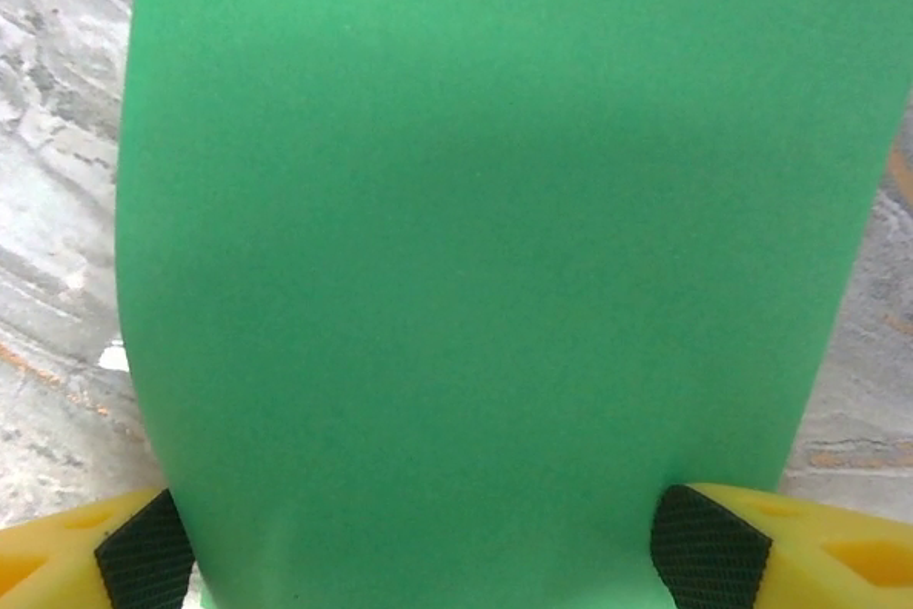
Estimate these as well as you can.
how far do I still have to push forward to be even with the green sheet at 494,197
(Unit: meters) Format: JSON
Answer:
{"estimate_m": 0.008}
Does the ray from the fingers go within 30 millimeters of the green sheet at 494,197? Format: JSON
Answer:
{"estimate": false}
